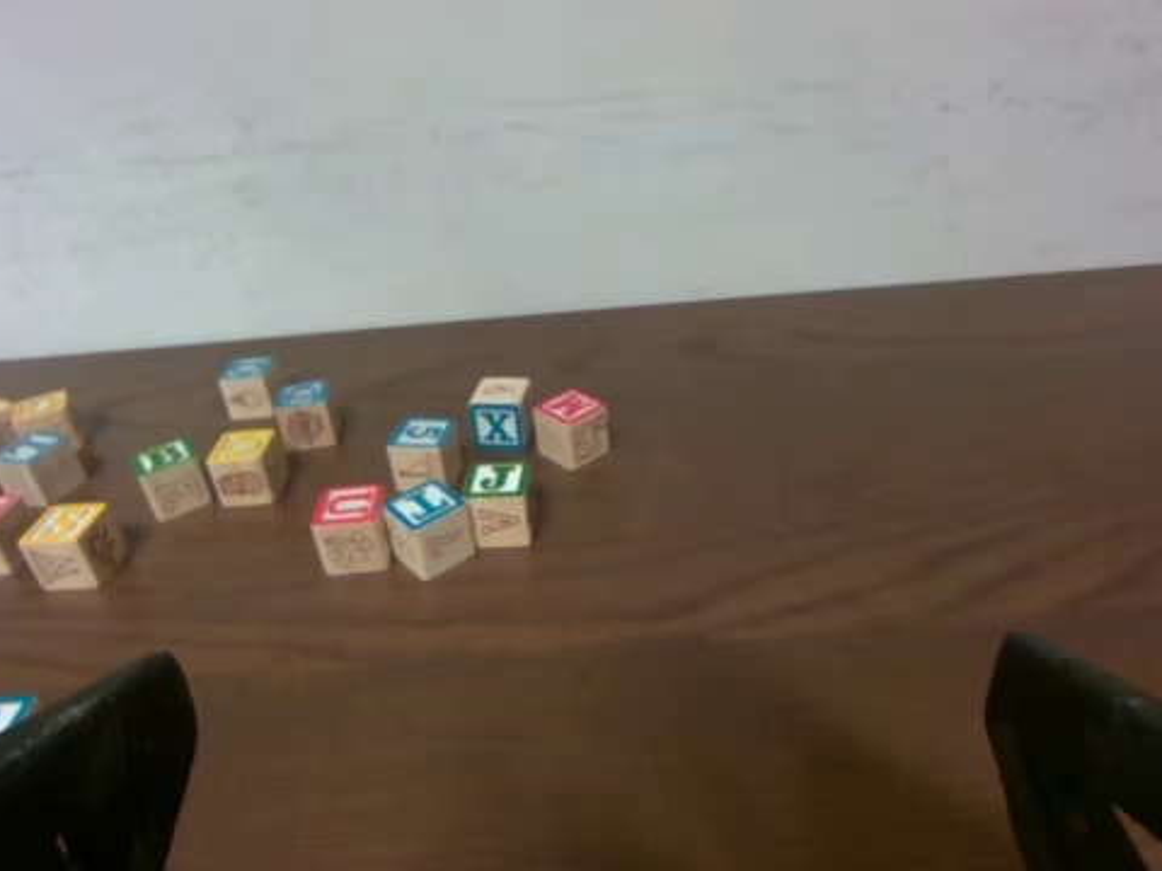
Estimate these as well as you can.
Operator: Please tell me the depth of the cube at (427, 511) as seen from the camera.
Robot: 35.6 centimetres.
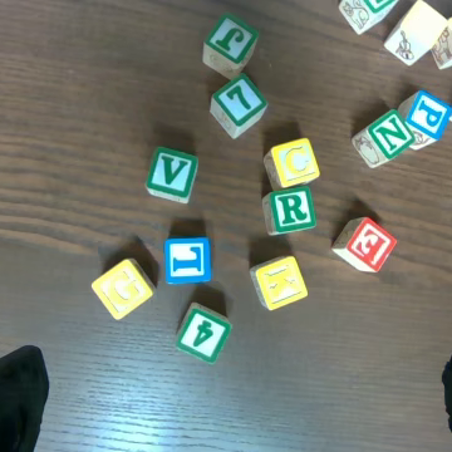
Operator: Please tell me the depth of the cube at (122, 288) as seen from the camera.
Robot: 27.1 centimetres.
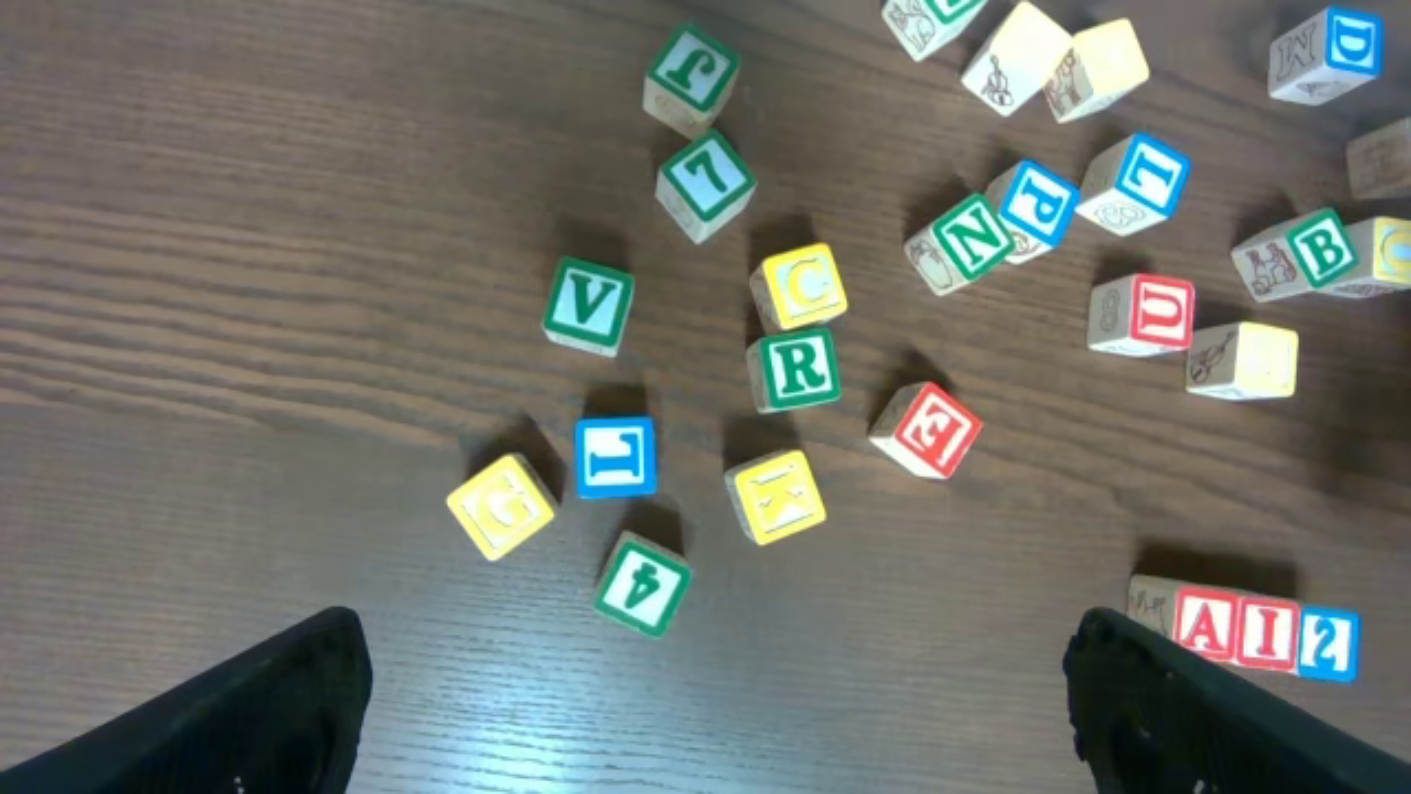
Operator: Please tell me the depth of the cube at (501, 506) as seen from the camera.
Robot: 27.1 centimetres.
